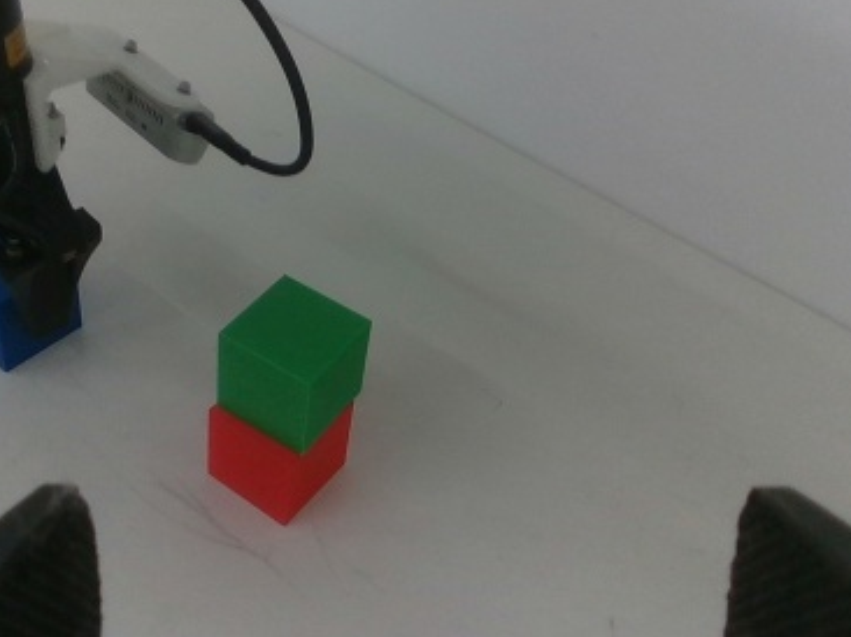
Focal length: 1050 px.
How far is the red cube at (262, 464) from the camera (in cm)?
51.7
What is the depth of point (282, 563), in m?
0.490
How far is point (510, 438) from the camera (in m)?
0.562
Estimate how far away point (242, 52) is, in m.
0.811
